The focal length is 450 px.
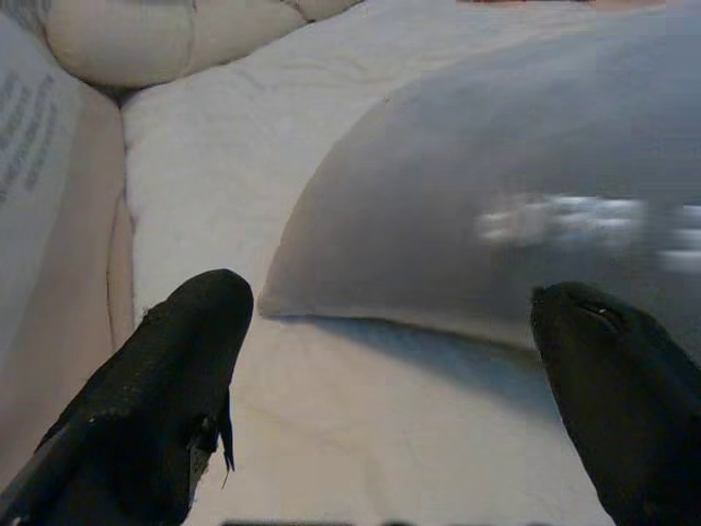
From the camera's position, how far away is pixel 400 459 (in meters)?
0.276

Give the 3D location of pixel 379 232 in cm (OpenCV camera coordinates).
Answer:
(1.6, -1.9, 28.1)

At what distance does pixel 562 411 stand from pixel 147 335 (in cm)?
7.9

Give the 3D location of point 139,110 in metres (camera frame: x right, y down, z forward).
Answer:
(-0.421, -0.302, 0.875)

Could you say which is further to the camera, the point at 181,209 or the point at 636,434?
the point at 181,209

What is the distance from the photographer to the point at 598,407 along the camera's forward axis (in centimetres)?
7.6

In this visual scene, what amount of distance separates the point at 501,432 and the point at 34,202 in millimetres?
496

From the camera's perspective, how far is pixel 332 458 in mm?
286

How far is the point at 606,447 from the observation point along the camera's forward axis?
7.5 cm

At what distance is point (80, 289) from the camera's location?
0.441 m

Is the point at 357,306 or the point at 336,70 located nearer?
the point at 357,306

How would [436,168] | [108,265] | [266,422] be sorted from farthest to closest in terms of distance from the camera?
[108,265] > [266,422] > [436,168]

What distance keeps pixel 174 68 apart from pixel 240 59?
0.458ft

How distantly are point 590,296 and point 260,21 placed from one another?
3.523 ft

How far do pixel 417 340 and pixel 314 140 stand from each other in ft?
1.230

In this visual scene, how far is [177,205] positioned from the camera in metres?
0.573

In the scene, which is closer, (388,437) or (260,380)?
(388,437)

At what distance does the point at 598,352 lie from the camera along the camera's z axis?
0.076 metres

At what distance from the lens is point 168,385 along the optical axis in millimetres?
63

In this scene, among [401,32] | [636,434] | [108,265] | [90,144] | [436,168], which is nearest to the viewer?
[636,434]

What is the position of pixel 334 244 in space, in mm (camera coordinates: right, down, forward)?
(-13, -13, 309)

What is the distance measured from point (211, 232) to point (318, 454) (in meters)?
0.305

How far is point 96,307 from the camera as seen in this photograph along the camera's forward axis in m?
0.437
